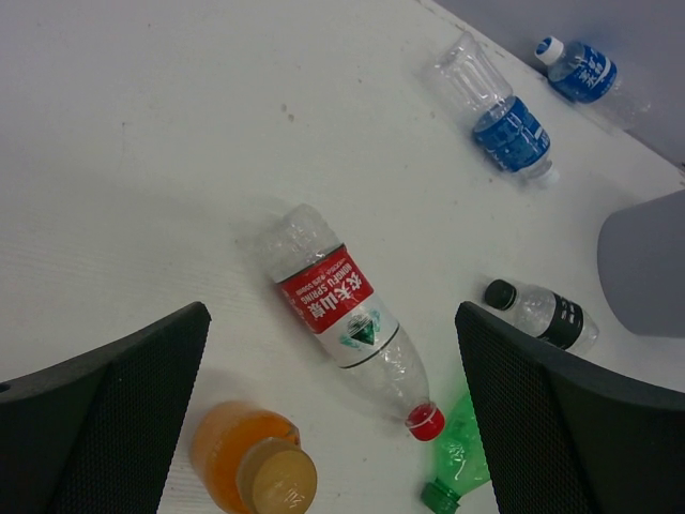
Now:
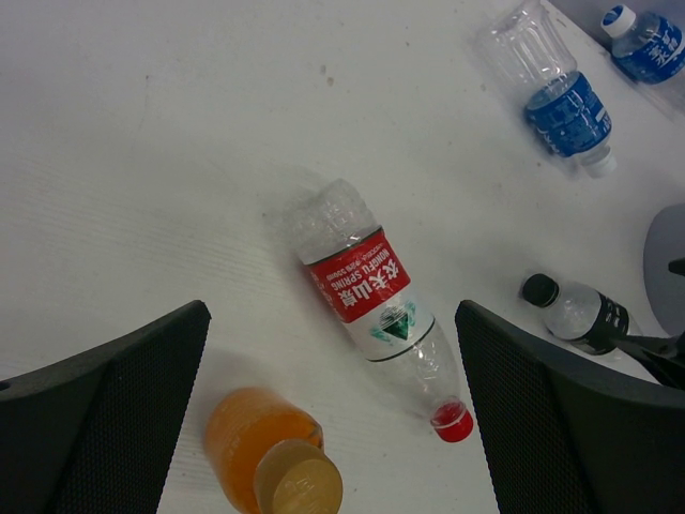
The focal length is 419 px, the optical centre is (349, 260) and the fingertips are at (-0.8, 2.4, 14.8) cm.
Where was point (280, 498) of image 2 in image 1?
[259, 487]
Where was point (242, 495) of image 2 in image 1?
[226, 493]
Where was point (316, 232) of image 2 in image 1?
[284, 253]
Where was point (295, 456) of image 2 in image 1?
[273, 450]
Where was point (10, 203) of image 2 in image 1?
[1, 244]
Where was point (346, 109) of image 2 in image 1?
[307, 141]
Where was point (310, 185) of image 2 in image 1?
[277, 211]
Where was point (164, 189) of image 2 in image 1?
[143, 222]
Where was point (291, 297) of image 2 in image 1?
[266, 314]
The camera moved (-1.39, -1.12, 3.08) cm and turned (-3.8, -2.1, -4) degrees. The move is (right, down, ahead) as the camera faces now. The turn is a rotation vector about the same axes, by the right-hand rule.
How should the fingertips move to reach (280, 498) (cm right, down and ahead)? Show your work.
Same point in image 1: (259, 487)
Lens distortion: small
With the camera's turn undone = (259, 487) rotated by (3.8, 2.1, 4) degrees = (264, 445)
Disparity in y = 445 - 498 = -53 px
Pixels from centre = 445 - 260 = 185 px
Depth = (focal length × move down - pixels from centre × move ahead) / disparity = (419 × (-1.12) - 185 × 3.08) / (-53) = (-469.28 - 569.8) / (-53) = -1039.08 / (-53) = 19.6 cm
Right of the camera ≈ -3.2 cm
Down from the camera ≈ 11.3 cm
From the fingertips = (right, down, depth) - fingertips = (-3.2, 11.3, 19.6) - (-0.8, 2.4, 14.8) = (-2.4, 8.9, 4.8) cm
Between the fingers? no
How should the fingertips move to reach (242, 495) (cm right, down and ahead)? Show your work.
Same point in image 1: (226, 493)
Lens distortion: small
With the camera's turn undone = (226, 493) rotated by (3.8, 2.1, 4) degrees = (232, 448)
Disparity in y = 448 - 495 = -47 px
Pixels from centre = 448 - 260 = 188 px
Depth = (focal length × move down - pixels from centre × move ahead) / disparity = (419 × (-1.12) - 188 × 3.08) / (-47) = (-469.28 - 579.04) / (-47) = -1048.32 / (-47) = 22.3 cm
Right of the camera ≈ -5.8 cm
Down from the camera ≈ 12.7 cm
From the fingertips = (right, down, depth) - fingertips = (-5.8, 12.7, 22.3) - (-0.8, 2.4, 14.8) = (-5.0, 10.3, 7.5) cm
Between the fingers? no
